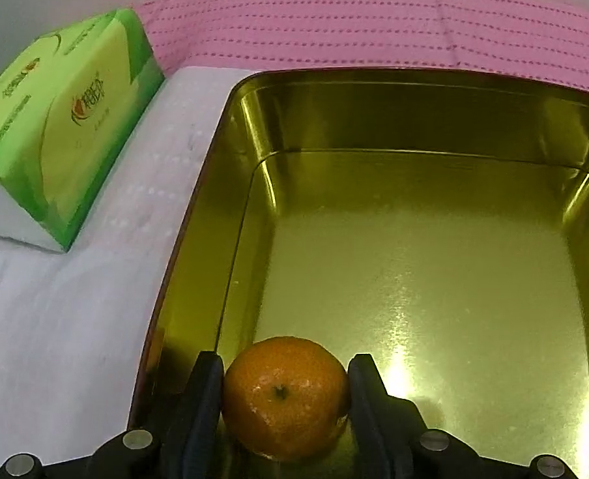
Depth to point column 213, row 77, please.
22.8 cm.
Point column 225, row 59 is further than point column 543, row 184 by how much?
7.9 cm.
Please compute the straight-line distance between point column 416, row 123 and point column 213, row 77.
13.0 cm.
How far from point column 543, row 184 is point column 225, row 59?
20.2 cm.
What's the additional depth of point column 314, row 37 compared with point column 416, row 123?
8.1 cm.
